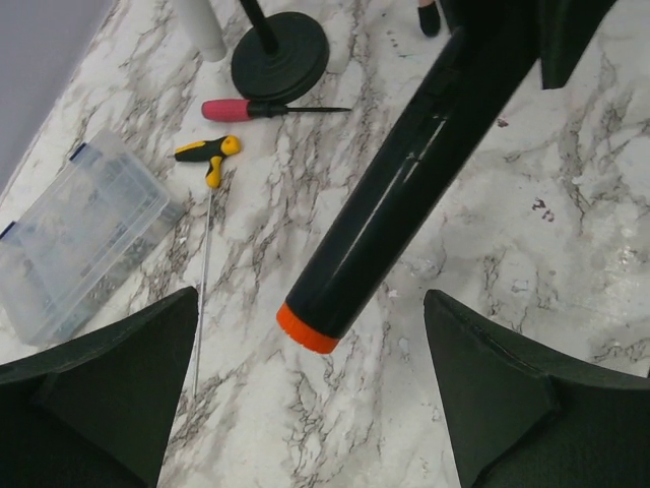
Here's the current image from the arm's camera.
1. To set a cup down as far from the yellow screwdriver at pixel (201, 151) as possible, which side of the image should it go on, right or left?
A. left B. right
B. right
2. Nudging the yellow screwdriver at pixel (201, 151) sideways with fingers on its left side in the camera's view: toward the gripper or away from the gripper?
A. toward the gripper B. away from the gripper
A. toward the gripper
